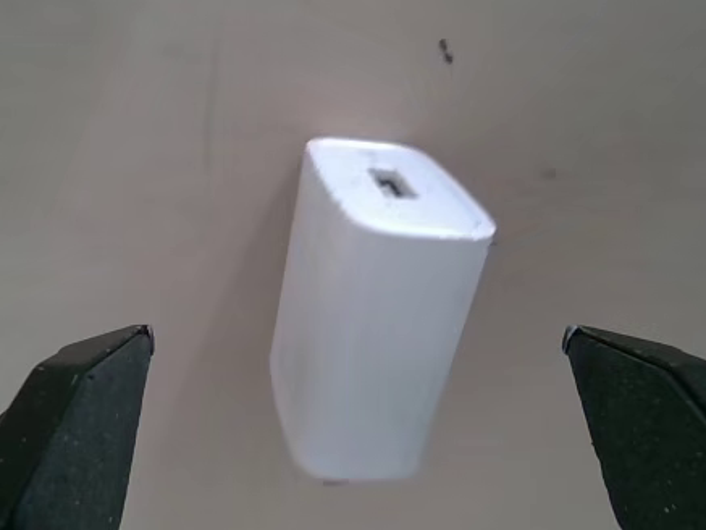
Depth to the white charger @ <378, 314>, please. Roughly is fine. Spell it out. One hundred millimetres.
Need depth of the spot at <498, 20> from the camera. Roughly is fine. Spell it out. One hundred nineteen millimetres.
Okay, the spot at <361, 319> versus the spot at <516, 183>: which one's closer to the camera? The spot at <361, 319>.
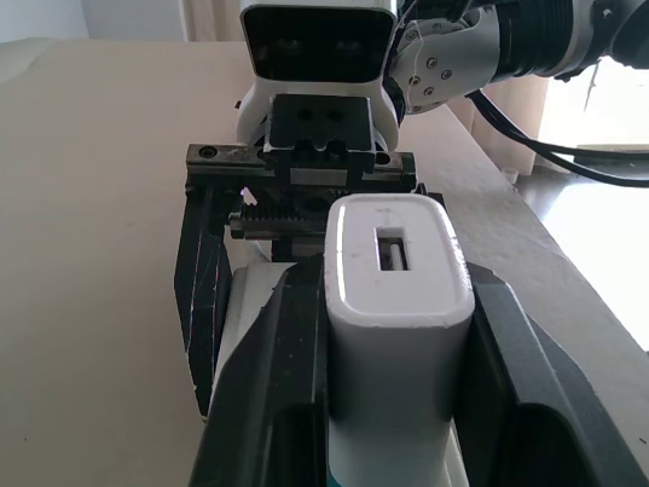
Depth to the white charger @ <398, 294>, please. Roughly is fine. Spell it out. Seventy-one millimetres.
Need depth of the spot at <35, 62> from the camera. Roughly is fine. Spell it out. Five hundred twenty-eight millimetres.
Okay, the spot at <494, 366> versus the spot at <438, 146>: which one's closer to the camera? The spot at <494, 366>.
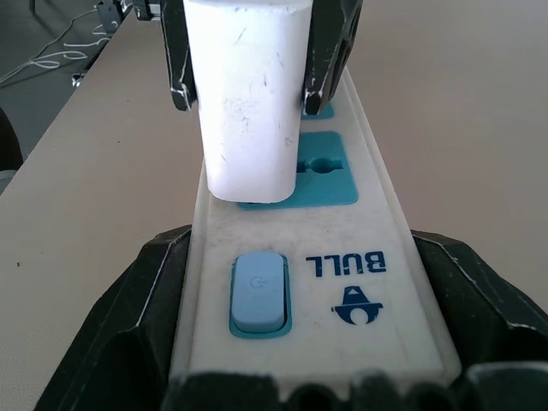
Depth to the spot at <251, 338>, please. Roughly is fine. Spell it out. Seventy millimetres.
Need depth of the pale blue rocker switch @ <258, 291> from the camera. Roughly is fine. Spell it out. Seventy-four millimetres.
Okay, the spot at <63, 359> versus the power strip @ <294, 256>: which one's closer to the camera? The spot at <63, 359>.
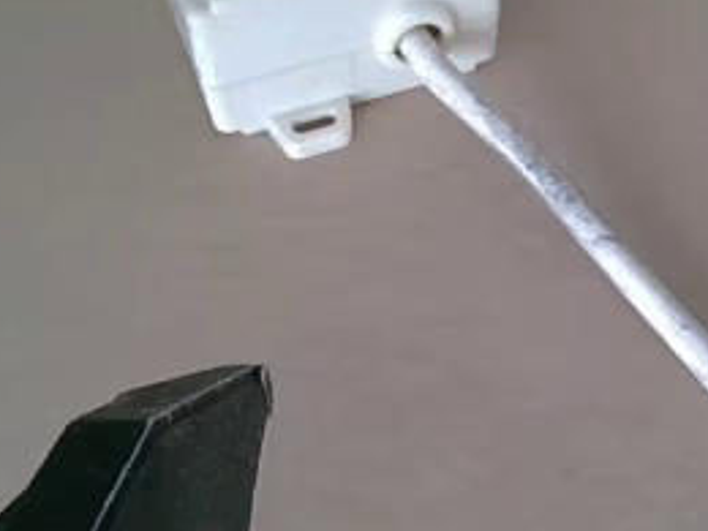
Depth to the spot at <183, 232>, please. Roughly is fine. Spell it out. Two hundred twenty-three millimetres.
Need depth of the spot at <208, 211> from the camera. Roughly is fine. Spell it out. Two hundred twenty-five millimetres.
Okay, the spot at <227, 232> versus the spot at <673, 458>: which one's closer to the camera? The spot at <673, 458>.
